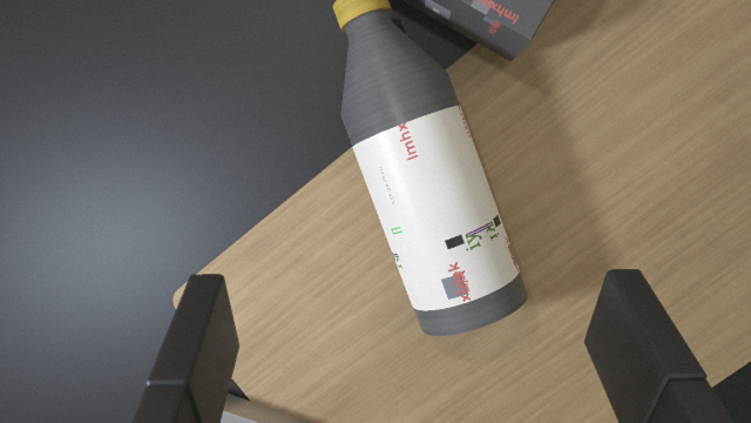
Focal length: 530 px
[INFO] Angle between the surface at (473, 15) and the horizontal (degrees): 90°
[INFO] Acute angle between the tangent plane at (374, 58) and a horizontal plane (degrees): 28°
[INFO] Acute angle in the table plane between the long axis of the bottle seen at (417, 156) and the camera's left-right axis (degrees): 69°
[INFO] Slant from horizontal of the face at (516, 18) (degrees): 0°
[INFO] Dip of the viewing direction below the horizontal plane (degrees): 83°
